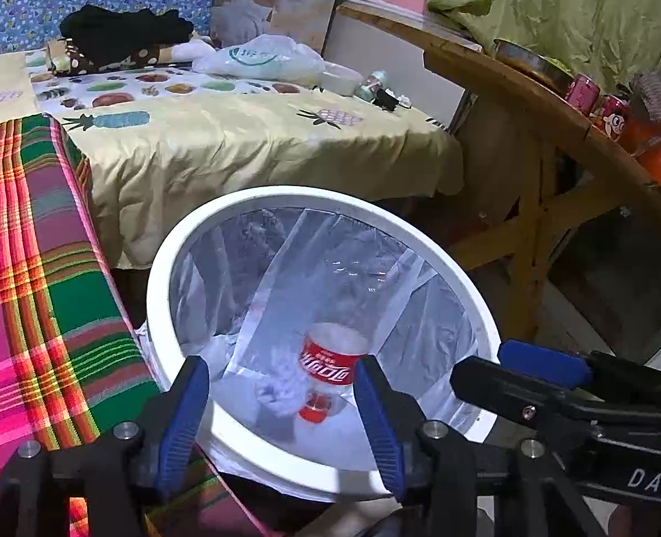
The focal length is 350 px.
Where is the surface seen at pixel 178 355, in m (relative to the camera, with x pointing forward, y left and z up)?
(0.144, 0.069, -0.040)

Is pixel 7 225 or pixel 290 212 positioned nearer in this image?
pixel 7 225

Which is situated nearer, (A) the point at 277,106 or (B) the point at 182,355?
(B) the point at 182,355

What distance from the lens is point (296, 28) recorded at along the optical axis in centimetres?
100.0

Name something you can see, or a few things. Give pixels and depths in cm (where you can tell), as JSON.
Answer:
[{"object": "plaid cloth", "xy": [8, 273], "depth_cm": 13.6}, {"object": "yellow pineapple sheet", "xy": [232, 144], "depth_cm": 52.6}, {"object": "clear cola bottle", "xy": [333, 363]}, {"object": "white round bin", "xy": [162, 273], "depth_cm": 17.5}, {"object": "wooden table", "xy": [540, 116], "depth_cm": 42.3}]

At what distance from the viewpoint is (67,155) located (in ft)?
0.81

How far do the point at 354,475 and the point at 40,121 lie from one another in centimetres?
43.0

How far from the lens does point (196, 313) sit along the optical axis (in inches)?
9.35

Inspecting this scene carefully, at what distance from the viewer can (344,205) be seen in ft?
0.99

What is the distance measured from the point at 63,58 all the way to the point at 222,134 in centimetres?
62.8

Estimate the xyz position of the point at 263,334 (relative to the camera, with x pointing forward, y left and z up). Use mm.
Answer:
(336, 66, -66)

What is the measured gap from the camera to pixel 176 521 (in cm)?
9.7

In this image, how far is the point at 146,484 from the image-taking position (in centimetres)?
5.6

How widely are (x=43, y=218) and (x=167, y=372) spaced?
0.15 m

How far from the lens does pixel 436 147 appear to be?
90.5 centimetres

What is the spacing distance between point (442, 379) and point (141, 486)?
0.24 m

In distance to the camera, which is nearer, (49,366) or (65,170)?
(49,366)

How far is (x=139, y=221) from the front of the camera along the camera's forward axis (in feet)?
1.51
